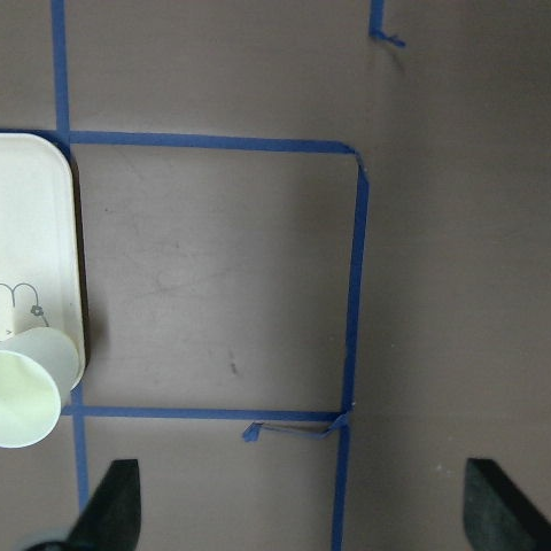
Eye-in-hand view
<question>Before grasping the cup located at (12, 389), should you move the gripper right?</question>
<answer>No.</answer>
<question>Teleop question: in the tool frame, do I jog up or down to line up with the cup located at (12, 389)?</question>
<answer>down</answer>
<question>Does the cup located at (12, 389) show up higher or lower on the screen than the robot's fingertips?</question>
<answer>Higher.</answer>
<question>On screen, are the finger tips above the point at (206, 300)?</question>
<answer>No.</answer>
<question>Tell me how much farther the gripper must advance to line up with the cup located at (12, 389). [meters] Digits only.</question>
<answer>0.274</answer>
